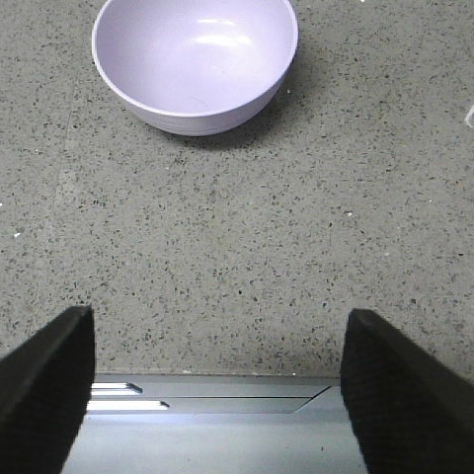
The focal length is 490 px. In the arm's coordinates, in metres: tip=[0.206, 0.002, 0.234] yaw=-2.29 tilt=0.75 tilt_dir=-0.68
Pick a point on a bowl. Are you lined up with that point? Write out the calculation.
Bowl: at (196, 66)
Where the gripper would land if lowered straight down: (226, 385)
Offset right in the picture ≈ -0.024 m
Offset up in the picture ≈ 0.223 m
Picture right, in the arm's axes = (cos(yaw), sin(yaw)) = (cos(-2.29), sin(-2.29)) = (-0.659, -0.752)
Picture up, in the arm's axes = (-sin(yaw), cos(yaw)) = (0.752, -0.659)
Move = offset right * picture right + offset up * picture up = -0.024 * (-0.659, -0.752) + 0.223 * (0.752, -0.659) = (0.184, -0.129) m
New position = tip + move = (0.206, 0.002) + (0.184, -0.129) = (0.390, -0.127) m
Distance to move = sqrt(0.184^2 + (-0.129)^2) = 0.225 m
Lined up (within 0.02 m)? 0.225 >= 0.02, so no
